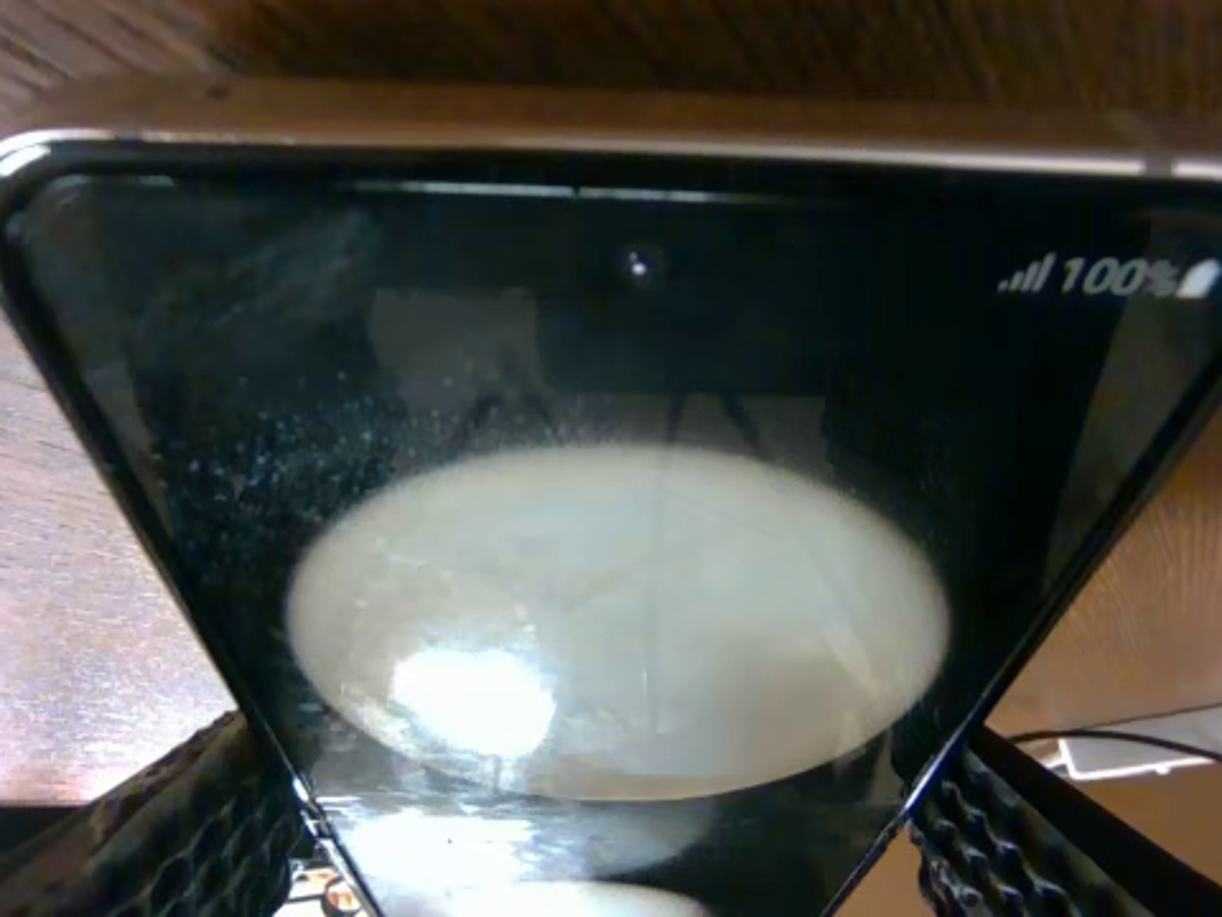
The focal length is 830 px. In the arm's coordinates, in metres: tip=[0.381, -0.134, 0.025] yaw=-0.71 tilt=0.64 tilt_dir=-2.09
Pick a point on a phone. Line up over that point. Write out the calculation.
Phone: pixel (640, 416)
Where the gripper would land: (614, 752)
Offset right in the picture ≈ 0.004 m
Offset up in the picture ≈ 0.052 m
Picture right, in the arm's axes = (cos(yaw), sin(yaw)) = (cos(-0.71), sin(-0.71)) = (0.758, -0.652)
Picture up, in the arm's axes = (-sin(yaw), cos(yaw)) = (0.652, 0.758)
Move = offset right × picture right + offset up × picture up = 0.004 × (0.758, -0.652) + 0.052 × (0.652, 0.758) = (0.037, 0.037) m
Target = tip + move = (0.381, -0.134) + (0.037, 0.037) = (0.418, -0.097) m
Length of the move = √(0.037² + 0.037²) = 0.052 m
Lined up already (within 0.02 m)? 0.052 ≥ 0.02, so no
